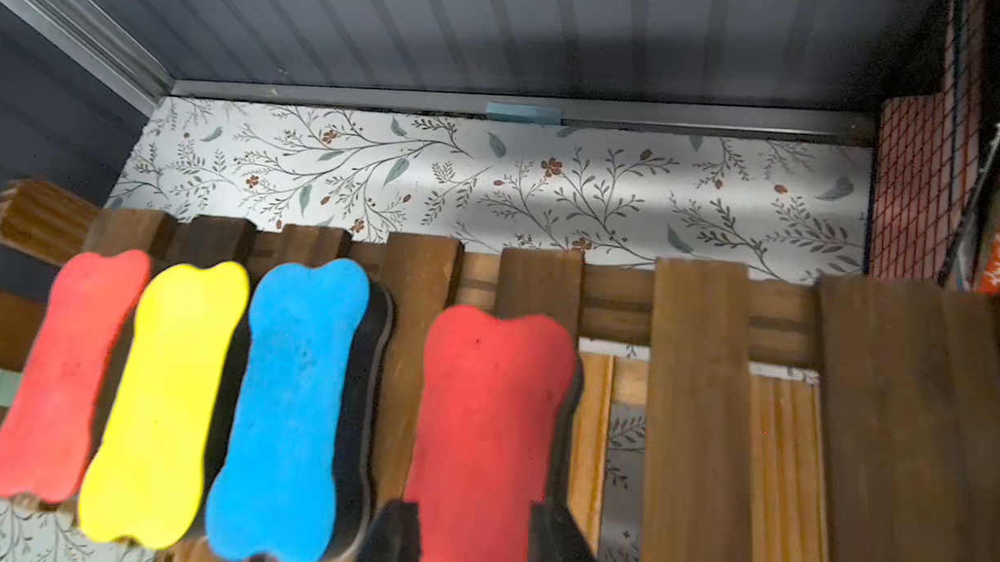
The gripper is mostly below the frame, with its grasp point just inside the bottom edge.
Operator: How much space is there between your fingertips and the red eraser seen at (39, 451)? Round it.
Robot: 6 inches
